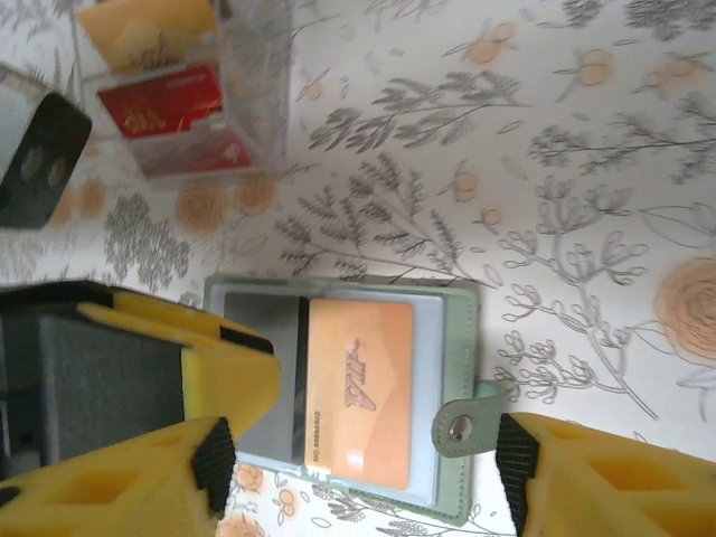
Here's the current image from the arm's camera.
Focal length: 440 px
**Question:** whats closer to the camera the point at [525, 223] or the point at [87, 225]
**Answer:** Pretty sure it's the point at [525, 223].

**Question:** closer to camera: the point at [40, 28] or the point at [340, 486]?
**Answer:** Should be the point at [340, 486].

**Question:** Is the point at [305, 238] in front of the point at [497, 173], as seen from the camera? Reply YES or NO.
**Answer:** NO

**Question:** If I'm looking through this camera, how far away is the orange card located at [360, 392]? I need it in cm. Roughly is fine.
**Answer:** Estimated at 21 centimeters.

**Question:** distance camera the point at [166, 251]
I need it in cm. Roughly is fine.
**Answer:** About 28 centimeters from the camera.

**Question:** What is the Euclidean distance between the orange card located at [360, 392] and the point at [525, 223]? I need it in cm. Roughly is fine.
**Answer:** Straight line: 11 centimeters.

